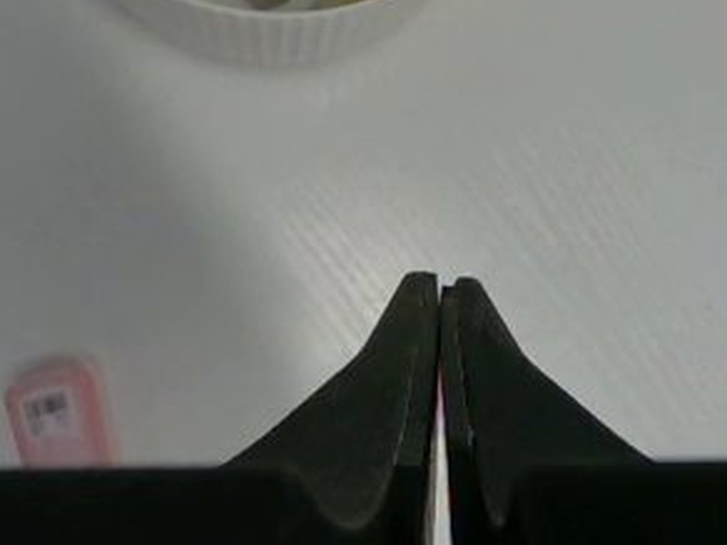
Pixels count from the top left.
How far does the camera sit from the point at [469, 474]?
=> approx. 7.9cm
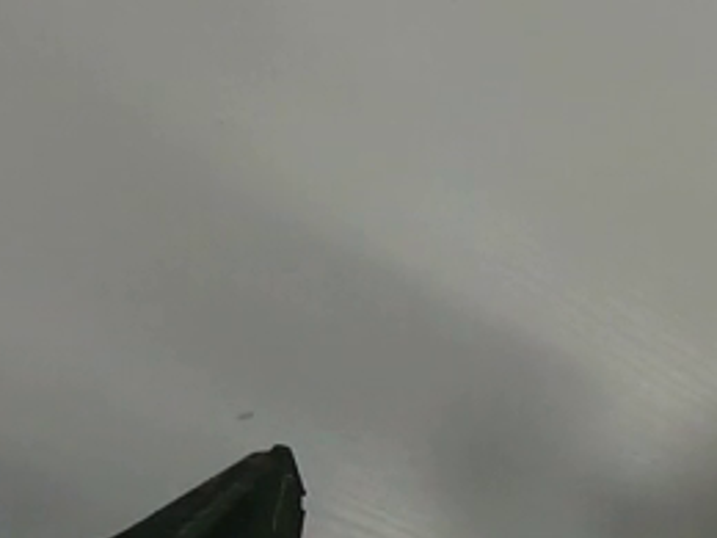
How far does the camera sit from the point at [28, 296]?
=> approx. 34.2cm
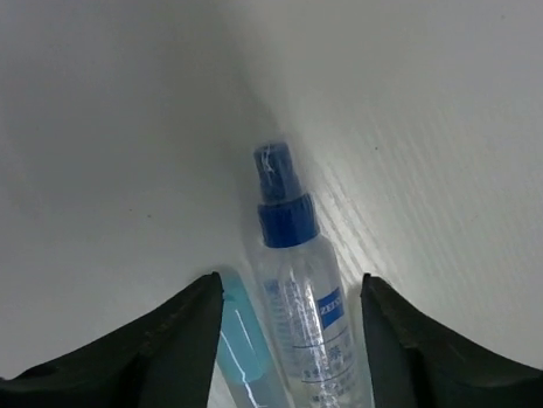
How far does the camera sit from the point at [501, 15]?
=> approx. 18.7cm
